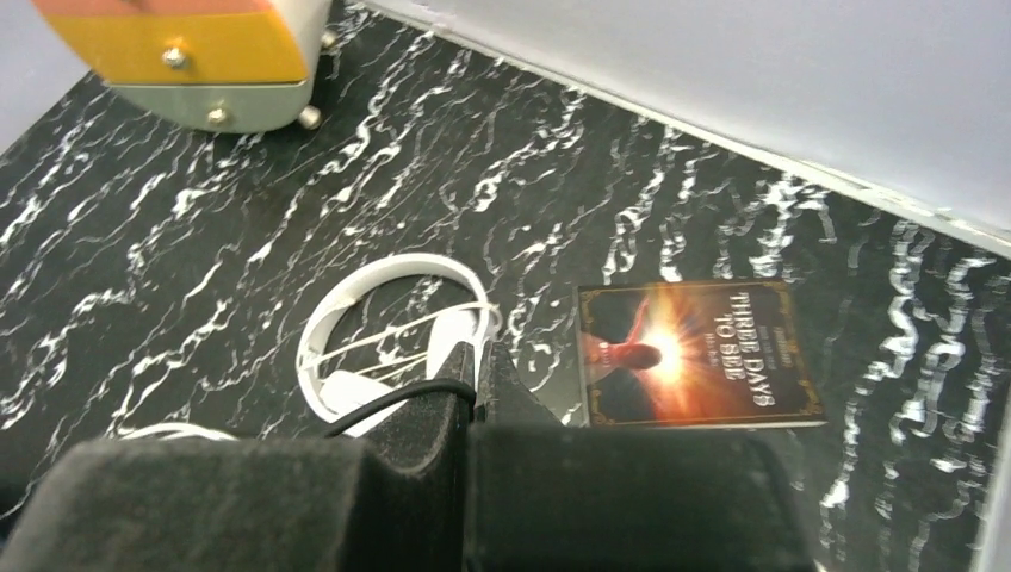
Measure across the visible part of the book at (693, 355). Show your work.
True size ≈ 20.7 cm
Edge pixels: (580, 359), (800, 352)
Size in the image = √((800 − 580)² + (359 − 352)²) = 220 px
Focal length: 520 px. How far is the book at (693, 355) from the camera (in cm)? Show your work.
Depth = focal length × true size / size in the image = 520 × 20.7 / 220 = 48.9 cm
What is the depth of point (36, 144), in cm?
63.6
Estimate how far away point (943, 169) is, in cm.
51.0
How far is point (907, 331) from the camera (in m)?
0.492
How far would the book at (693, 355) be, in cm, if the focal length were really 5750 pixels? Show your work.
Depth = focal length × true size / size in the image = 5750 × 20.7 / 220 = 541.0 cm
